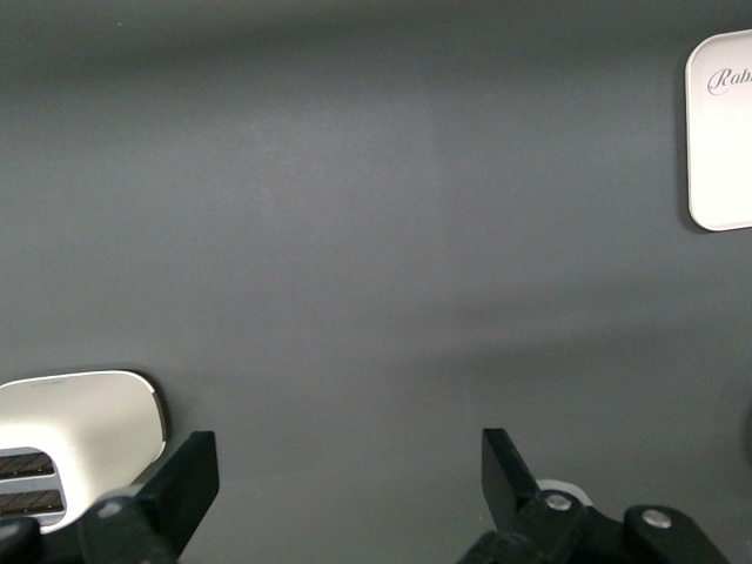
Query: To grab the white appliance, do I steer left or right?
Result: It's left for the white appliance.
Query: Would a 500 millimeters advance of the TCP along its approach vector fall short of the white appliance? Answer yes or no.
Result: no
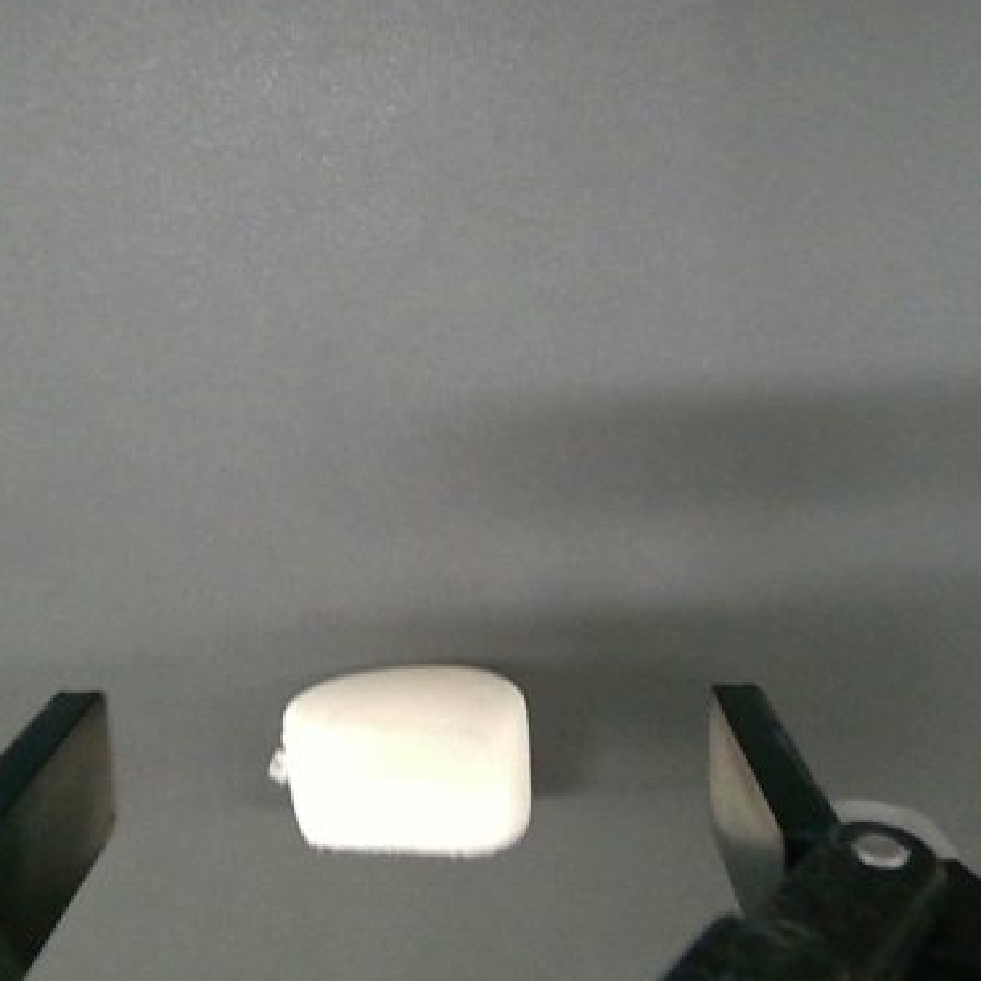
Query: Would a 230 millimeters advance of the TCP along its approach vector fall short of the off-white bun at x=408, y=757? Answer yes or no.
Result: no
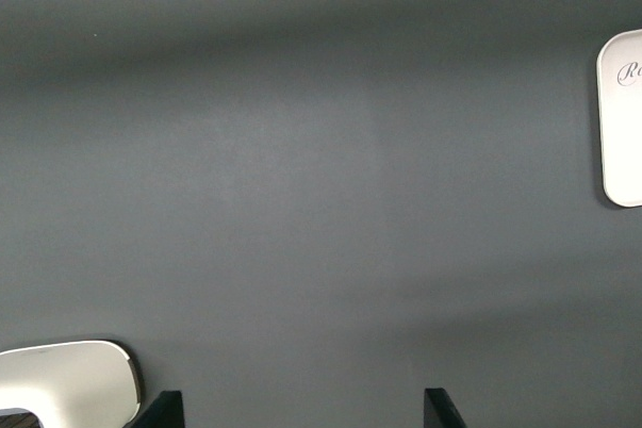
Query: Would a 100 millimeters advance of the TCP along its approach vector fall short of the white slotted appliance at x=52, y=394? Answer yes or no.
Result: yes
